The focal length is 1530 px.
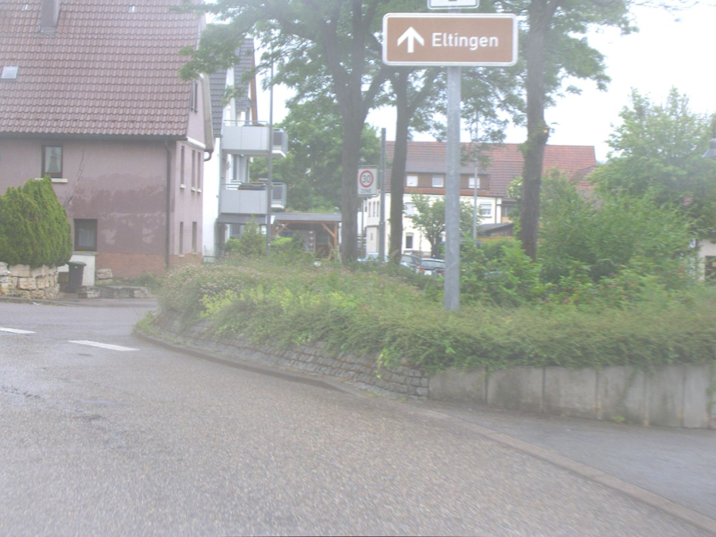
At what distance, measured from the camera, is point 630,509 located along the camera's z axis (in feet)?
28.5

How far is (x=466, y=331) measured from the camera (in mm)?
13558

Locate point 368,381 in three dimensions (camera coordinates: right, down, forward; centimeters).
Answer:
(10, 107, 1454)

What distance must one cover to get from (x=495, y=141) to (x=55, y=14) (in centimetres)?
2686

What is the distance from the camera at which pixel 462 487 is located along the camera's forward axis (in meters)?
9.27

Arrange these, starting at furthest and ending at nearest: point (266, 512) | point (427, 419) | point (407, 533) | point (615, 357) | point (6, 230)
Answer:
1. point (6, 230)
2. point (615, 357)
3. point (427, 419)
4. point (266, 512)
5. point (407, 533)

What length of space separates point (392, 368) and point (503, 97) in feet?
36.2

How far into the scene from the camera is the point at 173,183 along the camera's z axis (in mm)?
49991

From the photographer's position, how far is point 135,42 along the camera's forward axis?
52.2 m

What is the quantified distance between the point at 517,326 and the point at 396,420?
2389 mm

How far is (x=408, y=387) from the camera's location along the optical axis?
45.1ft

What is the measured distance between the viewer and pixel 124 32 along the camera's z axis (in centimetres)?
5262

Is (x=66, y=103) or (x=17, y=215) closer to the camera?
(x=17, y=215)

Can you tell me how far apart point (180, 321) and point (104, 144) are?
30529 mm

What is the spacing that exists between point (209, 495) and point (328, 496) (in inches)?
27.6

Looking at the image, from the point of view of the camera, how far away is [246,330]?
17.7 m

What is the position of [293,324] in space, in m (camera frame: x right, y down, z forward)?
(-0.70, 0.60, 16.54)

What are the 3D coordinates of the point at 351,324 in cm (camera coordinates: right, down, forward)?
(-6, 56, 1530)

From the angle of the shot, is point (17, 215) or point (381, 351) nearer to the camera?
point (381, 351)

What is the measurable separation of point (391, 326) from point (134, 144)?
36628mm

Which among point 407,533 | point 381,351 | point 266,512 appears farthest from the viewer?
point 381,351

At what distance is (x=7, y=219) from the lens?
3852cm
